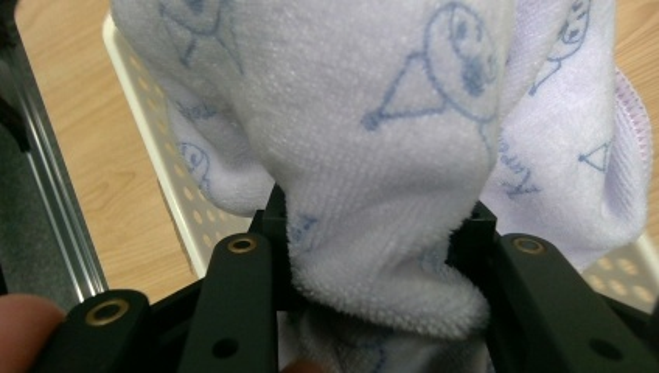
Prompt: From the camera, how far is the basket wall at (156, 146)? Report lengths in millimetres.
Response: 188 mm

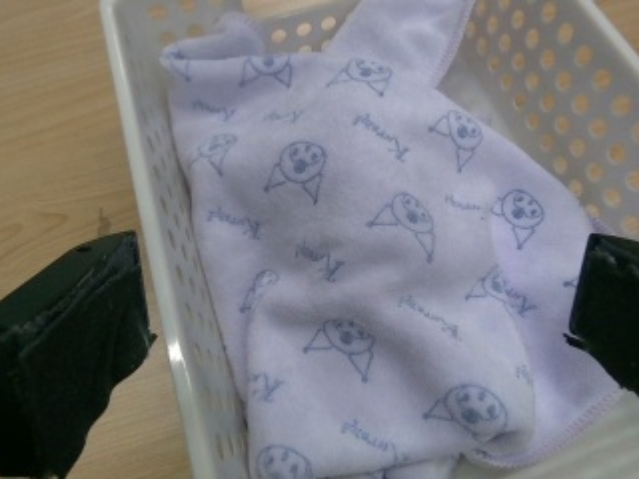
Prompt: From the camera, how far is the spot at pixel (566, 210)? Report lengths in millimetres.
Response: 206 mm

